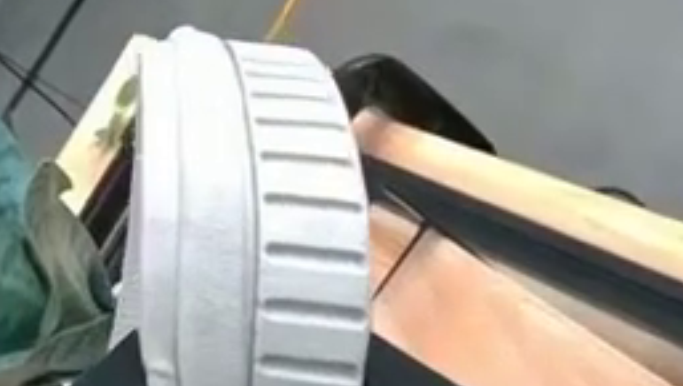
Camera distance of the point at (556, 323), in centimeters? ~22.0 centimeters
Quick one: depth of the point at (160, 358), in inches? ~3.5 inches
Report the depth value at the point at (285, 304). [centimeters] ~9.0 centimeters
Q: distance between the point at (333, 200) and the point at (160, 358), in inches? ~1.0 inches
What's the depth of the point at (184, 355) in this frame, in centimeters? ~8.9 centimeters
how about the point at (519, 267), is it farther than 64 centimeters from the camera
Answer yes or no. No
